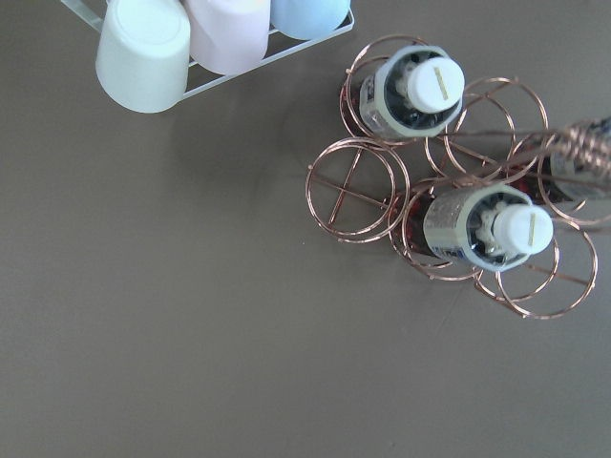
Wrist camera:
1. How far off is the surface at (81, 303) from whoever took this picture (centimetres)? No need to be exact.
48
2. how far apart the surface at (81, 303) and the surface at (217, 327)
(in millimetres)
148
